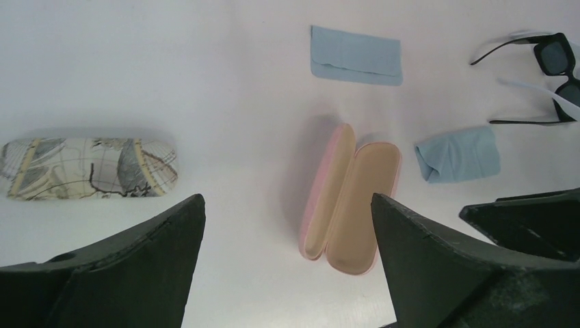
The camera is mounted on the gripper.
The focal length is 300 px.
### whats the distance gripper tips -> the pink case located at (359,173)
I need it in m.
0.23 m

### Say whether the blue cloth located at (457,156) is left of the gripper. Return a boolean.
False

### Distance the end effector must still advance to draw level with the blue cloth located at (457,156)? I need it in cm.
19 cm

